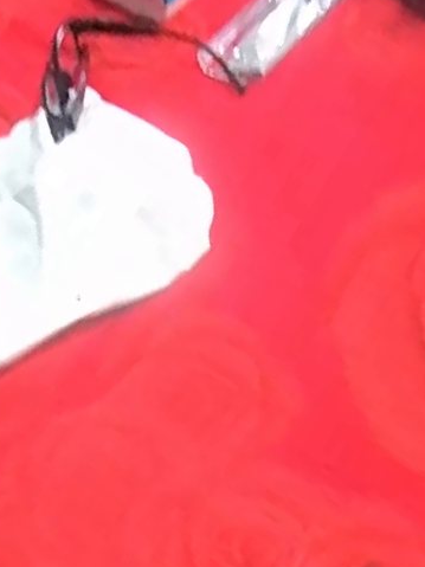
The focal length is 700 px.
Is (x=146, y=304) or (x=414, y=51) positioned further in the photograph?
(x=414, y=51)

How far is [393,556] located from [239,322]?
15.0 cm

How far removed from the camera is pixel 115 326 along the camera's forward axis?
0.404 m

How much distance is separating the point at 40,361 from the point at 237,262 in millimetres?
129

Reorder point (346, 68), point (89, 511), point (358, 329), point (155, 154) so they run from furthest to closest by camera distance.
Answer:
point (346, 68) > point (155, 154) > point (358, 329) > point (89, 511)

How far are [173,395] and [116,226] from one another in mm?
107

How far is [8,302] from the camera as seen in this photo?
1.300ft

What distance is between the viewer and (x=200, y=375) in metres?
0.391

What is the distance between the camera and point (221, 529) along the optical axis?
1.134ft

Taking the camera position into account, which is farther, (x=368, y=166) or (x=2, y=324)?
(x=368, y=166)

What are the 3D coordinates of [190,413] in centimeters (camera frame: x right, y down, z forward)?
(-1.2, 7.1, 38.0)

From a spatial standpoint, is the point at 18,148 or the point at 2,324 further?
the point at 18,148

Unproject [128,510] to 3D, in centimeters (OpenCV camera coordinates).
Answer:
(-4.2, 11.4, 35.4)

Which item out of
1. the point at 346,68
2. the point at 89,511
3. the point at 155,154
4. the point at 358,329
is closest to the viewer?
the point at 89,511

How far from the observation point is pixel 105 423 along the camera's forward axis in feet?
1.246

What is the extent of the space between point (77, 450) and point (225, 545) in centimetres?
9.3

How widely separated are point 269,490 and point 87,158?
0.225 metres

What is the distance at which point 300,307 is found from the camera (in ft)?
1.350

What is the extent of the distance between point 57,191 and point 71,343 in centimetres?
9.2

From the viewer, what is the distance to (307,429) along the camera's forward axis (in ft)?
1.212

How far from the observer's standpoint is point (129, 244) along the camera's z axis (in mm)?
419

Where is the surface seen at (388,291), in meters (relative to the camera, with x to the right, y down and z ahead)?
(0.105, 0.005, 0.411)

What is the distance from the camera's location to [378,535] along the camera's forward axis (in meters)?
0.339
